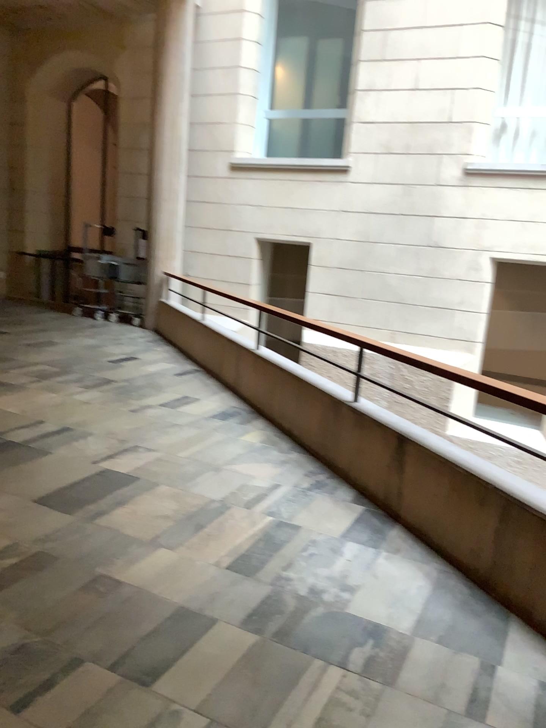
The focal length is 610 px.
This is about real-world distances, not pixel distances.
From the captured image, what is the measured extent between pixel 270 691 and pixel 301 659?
0.67 feet

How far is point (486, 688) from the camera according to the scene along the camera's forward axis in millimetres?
2160

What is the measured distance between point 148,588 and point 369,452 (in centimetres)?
169

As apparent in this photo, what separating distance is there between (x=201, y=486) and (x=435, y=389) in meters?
1.50

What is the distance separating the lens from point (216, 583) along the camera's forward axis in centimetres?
267

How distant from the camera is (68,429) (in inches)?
176

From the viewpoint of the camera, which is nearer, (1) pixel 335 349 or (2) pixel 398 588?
(2) pixel 398 588

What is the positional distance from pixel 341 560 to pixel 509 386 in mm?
1158

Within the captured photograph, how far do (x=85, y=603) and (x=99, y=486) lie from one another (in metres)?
1.17

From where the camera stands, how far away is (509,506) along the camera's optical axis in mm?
2656

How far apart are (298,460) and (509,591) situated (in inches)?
72.9

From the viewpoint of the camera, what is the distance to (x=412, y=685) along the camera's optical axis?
2145 millimetres

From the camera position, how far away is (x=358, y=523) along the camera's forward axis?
11.1 ft

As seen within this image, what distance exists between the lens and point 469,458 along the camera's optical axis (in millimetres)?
2969

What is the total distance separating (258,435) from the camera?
4766mm

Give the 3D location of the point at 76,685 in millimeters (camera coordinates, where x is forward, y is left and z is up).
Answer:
(2016, 656, -1075)

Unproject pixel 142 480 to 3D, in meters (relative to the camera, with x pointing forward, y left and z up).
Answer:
(3.70, 0.81, -0.72)

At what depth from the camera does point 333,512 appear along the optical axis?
350 cm

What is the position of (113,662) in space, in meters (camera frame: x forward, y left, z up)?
(2.13, 0.56, -1.06)
